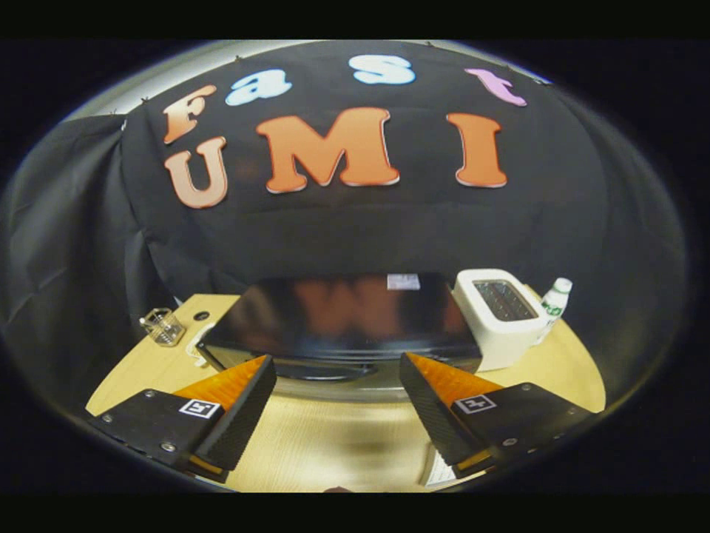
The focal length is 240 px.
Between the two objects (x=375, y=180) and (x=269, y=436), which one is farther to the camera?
(x=375, y=180)

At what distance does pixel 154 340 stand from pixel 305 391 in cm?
55.4

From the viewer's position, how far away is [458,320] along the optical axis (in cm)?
29.8

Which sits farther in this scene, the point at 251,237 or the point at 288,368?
the point at 251,237

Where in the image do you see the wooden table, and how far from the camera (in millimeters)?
(330, 436), 290 millimeters

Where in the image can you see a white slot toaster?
[499,314]

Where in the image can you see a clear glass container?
(162, 327)

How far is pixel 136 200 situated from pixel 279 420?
1.09m

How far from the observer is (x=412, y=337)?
277 millimetres

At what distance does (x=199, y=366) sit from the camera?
462mm

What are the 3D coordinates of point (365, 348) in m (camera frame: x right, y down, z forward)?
(0.014, 0.108, 0.266)

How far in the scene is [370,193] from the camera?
0.57 m

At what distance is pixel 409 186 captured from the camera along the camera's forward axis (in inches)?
21.56

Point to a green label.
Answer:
[552,304]

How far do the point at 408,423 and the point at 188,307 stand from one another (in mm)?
827

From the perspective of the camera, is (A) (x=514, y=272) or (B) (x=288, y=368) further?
(A) (x=514, y=272)

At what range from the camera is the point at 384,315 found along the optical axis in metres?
0.33

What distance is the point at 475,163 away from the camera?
1.602ft

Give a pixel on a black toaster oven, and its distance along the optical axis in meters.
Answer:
(341, 321), 0.319 meters

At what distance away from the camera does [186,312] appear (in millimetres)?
700

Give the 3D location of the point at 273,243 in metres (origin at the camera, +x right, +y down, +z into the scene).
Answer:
(-0.244, -0.082, 0.697)

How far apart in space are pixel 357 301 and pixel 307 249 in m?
0.38
